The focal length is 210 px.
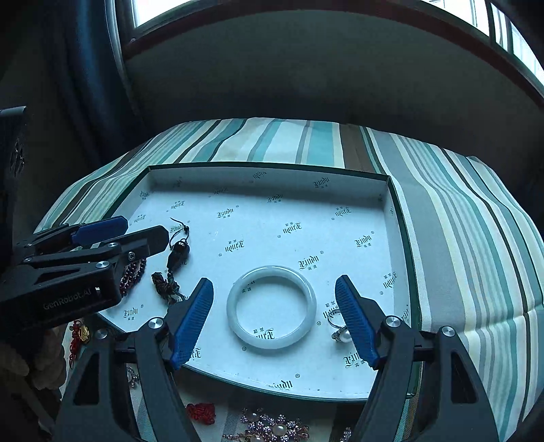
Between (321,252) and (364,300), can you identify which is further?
(321,252)

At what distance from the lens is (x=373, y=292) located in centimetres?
15.5

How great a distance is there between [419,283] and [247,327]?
0.16 meters

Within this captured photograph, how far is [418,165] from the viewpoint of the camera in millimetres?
308

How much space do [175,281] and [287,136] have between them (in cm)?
30.3

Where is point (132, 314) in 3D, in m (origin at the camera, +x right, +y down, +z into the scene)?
(-0.136, 0.083, 0.154)

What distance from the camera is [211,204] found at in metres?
0.24

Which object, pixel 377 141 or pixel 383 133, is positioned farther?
pixel 383 133

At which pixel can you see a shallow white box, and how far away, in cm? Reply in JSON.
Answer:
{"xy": [265, 175], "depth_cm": 24.0}

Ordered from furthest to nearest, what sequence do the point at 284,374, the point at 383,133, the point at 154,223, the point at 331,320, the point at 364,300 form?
the point at 383,133
the point at 154,223
the point at 331,320
the point at 284,374
the point at 364,300

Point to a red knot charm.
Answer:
[201, 413]

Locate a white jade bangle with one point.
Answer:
(271, 308)

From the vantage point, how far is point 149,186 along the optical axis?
27.5cm

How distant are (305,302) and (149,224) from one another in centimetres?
20.7

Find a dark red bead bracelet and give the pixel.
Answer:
(131,272)

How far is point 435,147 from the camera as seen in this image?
1.194 ft

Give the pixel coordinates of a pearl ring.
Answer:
(340, 332)

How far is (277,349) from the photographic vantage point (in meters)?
0.14

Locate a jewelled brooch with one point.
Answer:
(275, 427)

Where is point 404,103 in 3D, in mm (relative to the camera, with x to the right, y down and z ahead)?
(430, -409, 495)

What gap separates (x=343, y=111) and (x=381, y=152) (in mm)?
351

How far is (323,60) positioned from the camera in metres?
0.47

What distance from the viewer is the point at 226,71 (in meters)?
0.56
